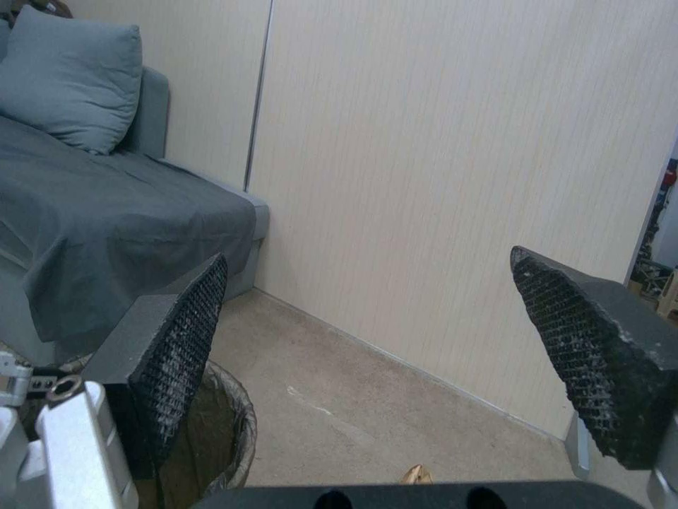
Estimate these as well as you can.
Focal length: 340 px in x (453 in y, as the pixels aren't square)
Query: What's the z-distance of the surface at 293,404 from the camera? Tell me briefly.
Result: 89.9 centimeters from the camera.
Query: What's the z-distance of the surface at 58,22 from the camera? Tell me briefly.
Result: 133.7 centimeters from the camera.
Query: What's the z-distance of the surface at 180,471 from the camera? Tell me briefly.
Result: 47.5 centimeters from the camera.
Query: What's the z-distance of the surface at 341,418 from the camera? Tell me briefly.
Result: 90.4 centimeters from the camera.
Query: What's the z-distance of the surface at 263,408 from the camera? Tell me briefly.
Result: 85.3 centimeters from the camera.
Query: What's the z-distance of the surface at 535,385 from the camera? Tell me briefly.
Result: 109.3 centimeters from the camera.
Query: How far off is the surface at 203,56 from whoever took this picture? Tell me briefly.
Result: Approximately 135.4 centimeters.
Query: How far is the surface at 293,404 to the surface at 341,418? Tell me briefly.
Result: Somewhere around 12.9 centimeters.
